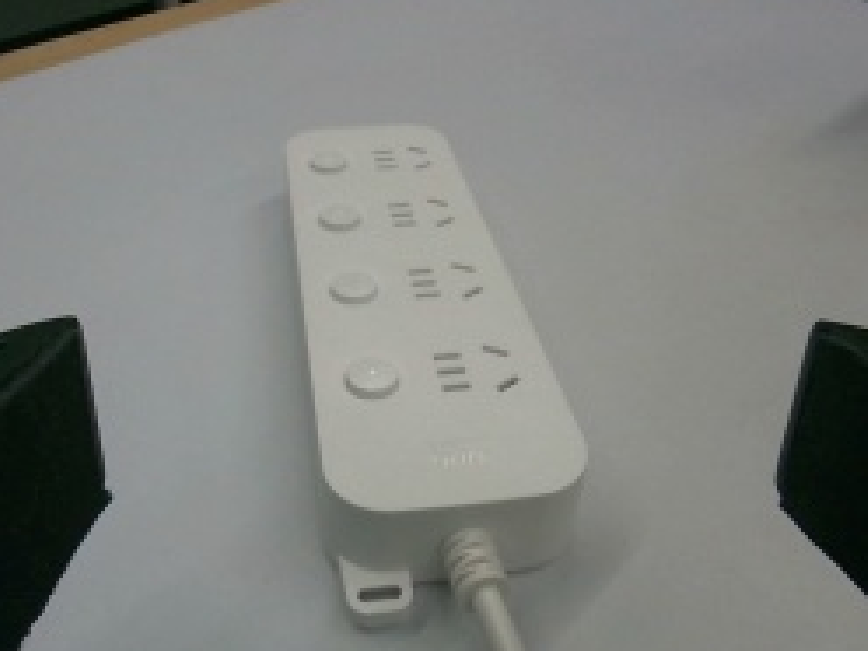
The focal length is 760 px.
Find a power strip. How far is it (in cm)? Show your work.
Pixel: (449, 432)
Endpoints: (313, 381), (543, 358)
Size in the image = √((543 - 313)² + (381 - 358)²) = 231 px
Actual size ≈ 6.5 cm
Distance = focal length · actual size / size in the image = 760 · 6.5 / 231 = 21.4 cm
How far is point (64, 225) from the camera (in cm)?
32.6
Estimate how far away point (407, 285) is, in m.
0.241
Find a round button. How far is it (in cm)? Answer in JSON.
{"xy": [372, 379], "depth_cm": 20.6}
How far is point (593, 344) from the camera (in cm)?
26.8
